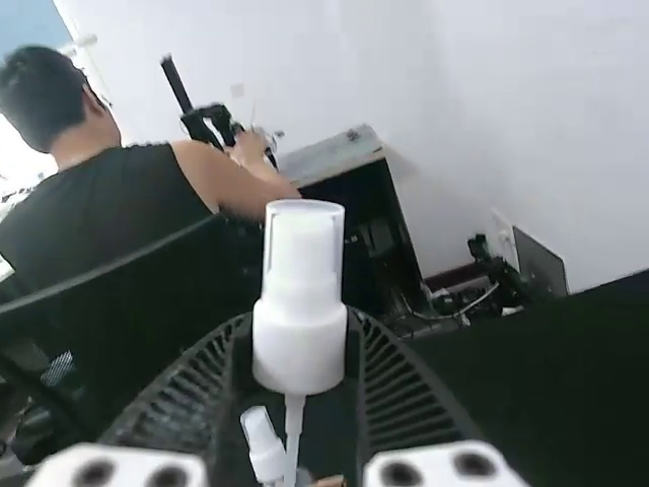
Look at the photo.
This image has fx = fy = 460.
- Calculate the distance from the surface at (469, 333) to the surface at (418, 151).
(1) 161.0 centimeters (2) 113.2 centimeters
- 2
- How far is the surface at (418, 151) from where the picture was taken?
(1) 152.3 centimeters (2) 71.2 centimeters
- 1
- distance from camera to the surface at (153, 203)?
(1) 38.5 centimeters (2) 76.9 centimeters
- 2
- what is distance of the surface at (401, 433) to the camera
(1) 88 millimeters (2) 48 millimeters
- 1
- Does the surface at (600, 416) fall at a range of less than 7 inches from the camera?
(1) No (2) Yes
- 1
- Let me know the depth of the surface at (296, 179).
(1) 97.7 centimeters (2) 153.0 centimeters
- 2
